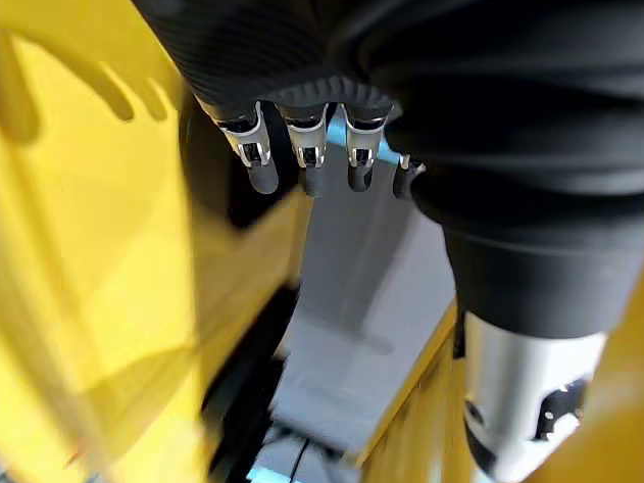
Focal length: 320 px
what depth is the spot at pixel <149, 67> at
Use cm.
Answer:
18.9 cm
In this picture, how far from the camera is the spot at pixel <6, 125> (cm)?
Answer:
13.1 cm
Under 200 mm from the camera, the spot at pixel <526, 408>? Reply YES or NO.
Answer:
YES
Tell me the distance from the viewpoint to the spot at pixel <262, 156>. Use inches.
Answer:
6.1 in
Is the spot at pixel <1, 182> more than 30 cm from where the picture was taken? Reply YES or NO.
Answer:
NO
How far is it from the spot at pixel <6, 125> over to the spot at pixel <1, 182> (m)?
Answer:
0.023 m
